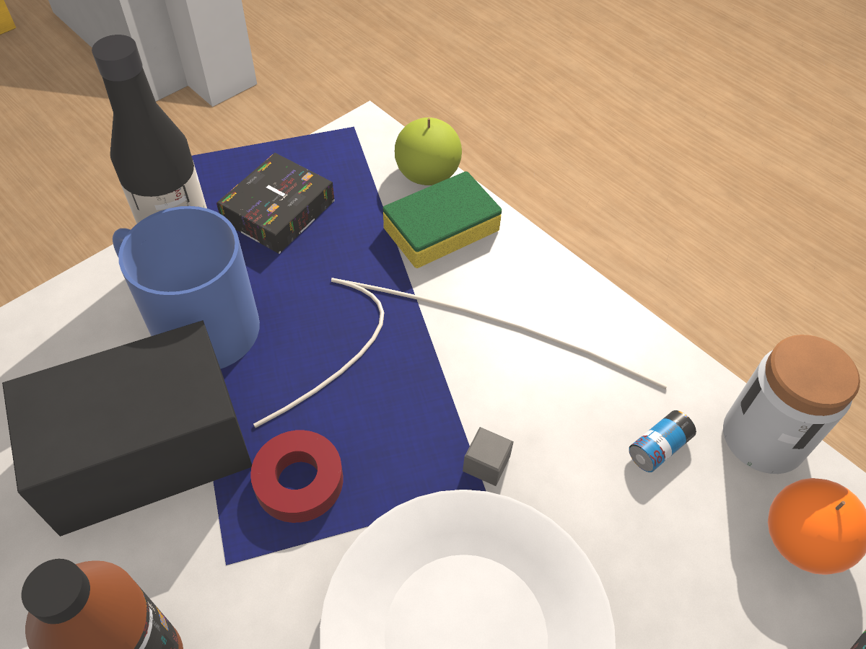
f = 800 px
Next, the distance between the bottle near (92,609) and the box near (276,202). In metres, please. Tell me briefly.
Answer:
Around 0.426 m.
Quick one: depth of the bottle near (92,609)? In metres, please. Tell me briefly.
Answer:
Close to 0.428 m.
Work out how far the mug near (187,263) is from the camera's viewpoint. In metres, please. Tell me briefly.
Answer:
It's about 0.692 m away.
Measure the mug near (187,263) to the spot at pixel (436,614), straight line. In metres, please. Tell me briefly.
Answer:
They're about 0.359 m apart.
Tell me how far into the scene the spot at pixel (436,614) sits, measured from the camera. In metres, please. Tell me briefly.
Answer:
Estimated at 0.561 m.
Where along the depth axis is the box near (276,202), counting from the camera? In metres, please. Tell me briefly.
Answer:
0.757 m or so.
Depth order question: does the spot at pixel (858,519) come after the spot at pixel (412,200) going away from the camera?
Answer:
no
how much farther is the spot at pixel (480,226) compared to the spot at pixel (356,592)
In metres, please. Tell me briefly.
Answer:
Around 0.197 m, I think.
